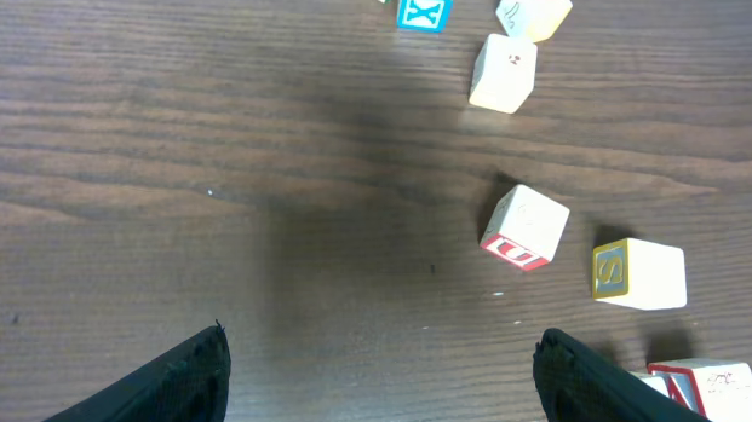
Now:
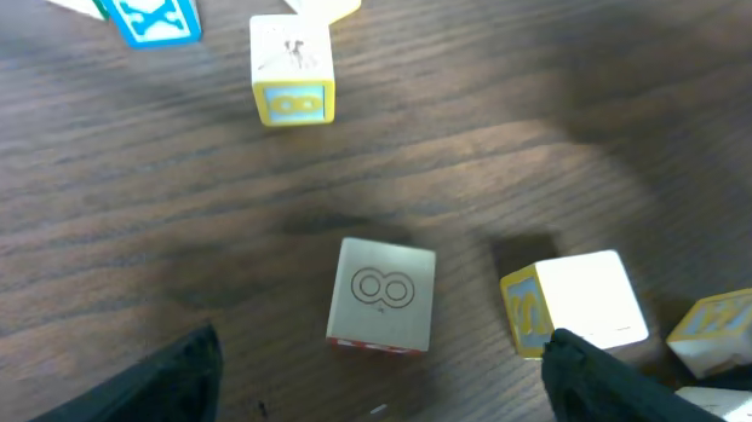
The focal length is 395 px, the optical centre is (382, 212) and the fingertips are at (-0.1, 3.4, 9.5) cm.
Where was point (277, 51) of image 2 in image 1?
[502, 59]
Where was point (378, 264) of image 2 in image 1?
[535, 204]
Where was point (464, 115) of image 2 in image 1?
[600, 136]
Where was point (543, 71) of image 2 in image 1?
[668, 122]
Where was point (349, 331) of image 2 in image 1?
[510, 234]
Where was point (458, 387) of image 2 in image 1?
[549, 300]
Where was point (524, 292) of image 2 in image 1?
[612, 256]
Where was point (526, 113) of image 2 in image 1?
[646, 148]
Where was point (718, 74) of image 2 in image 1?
out of view
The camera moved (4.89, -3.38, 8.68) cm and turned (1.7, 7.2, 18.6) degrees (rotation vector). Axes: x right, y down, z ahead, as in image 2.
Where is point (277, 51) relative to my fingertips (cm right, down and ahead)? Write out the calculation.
Same point in image 1: (502, 59)
Lens distortion: small
Corrected for the turn = (502, 59) rotated by (-1.7, -7.2, -18.6) degrees = (399, 54)
Shift in x = 399 - 277 = 122 px
Pixels from centre = 399 - 382 = 17 px
Depth = (focal length * move right - pixels from centre * move ahead) / shift = (395 * 4.89 - 17 * 8.68) / 122 = (1931.55 - 147.56) / 122 = 1783.99 / 122 = 14.6 cm
Right of the camera = (x - centre x) * depth / focal length = (277 - 382) * 14.6 / 395 = -3.9 cm
Down from the camera = (y - centre y) * depth / focal length = (51 - 212) * 14.6 / 395 = -6.0 cm
From the fingertips = (right, down, depth) - fingertips = (-3.9, -6.0, 14.6) - (-0.1, 3.4, 9.5) = (-3.8, -9.4, 5.1) cm
Between the fingers? no
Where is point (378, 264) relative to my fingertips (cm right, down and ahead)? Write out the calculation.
Same point in image 1: (535, 204)
Lens distortion: small
Corrected for the turn = (535, 204) rotated by (-1.7, -7.2, -18.6) degrees = (473, 177)
Shift in x = 473 - 378 = 95 px
Pixels from centre = 473 - 382 = 91 px
Depth = (focal length * move right - pixels from centre * move ahead) / shift = (395 * 4.89 - 91 * 8.68) / 95 = (1931.55 - 789.88) / 95 = 1141.67 / 95 = 12.0 cm
Right of the camera = (x - centre x) * depth / focal length = (378 - 382) * 12.0 / 395 = -0.1 cm
Down from the camera = (y - centre y) * depth / focal length = (264 - 212) * 12.0 / 395 = 1.6 cm
From the fingertips = (right, down, depth) - fingertips = (-0.1, 1.6, 12.0) - (-0.1, 3.4, 9.5) = (0.0, -1.8, 2.5) cm
Between the fingers? no
